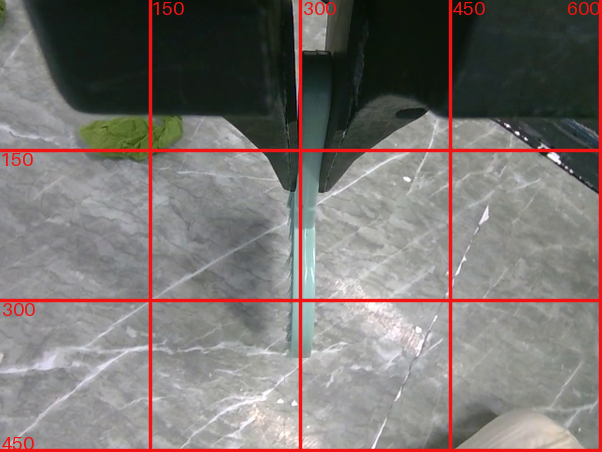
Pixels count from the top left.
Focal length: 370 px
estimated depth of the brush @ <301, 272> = 15.9 cm.
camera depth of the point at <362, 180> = 35.2 cm.
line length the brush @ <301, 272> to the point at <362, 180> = 21.2 cm.
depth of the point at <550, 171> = 40.4 cm.
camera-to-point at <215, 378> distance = 27.3 cm.
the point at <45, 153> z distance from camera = 29.9 cm.
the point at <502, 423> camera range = 27.0 cm.
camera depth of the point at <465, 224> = 36.0 cm.
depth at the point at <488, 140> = 40.0 cm.
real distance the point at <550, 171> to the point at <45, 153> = 49.8 cm.
